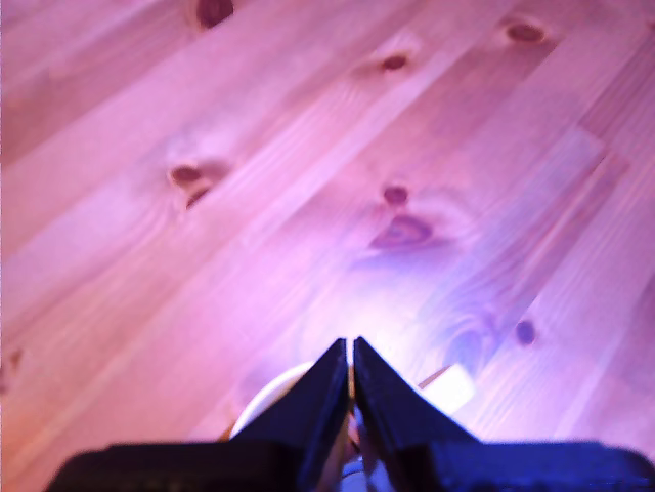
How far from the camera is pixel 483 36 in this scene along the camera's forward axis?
34.3 cm

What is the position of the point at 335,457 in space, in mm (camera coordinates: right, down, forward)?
(1, 41, 92)

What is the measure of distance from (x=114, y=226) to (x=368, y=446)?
0.718 feet

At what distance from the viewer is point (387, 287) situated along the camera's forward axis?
0.866 ft

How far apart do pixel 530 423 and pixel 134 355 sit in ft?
0.684

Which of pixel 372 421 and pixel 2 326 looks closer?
pixel 372 421

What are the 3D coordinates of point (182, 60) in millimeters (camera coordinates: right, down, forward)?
(-99, -126, 310)

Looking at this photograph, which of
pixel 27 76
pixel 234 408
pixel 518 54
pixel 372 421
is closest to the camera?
pixel 372 421

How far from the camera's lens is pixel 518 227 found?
286 millimetres

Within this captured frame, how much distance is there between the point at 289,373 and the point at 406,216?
0.146 m

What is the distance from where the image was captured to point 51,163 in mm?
273

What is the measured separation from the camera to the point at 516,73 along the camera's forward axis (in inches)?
13.08

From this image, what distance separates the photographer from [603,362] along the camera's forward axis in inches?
10.19

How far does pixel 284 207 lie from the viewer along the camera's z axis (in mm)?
277

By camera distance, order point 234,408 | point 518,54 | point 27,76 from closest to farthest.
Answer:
point 234,408
point 27,76
point 518,54

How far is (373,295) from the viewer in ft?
0.858

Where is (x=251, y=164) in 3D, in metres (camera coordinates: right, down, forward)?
(-0.049, -0.053, 0.286)

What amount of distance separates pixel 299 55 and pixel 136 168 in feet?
0.441

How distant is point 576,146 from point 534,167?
0.037 meters

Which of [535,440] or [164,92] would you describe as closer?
[535,440]

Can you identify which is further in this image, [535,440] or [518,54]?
[518,54]

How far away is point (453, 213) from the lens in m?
0.286

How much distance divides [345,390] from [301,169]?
0.201 meters
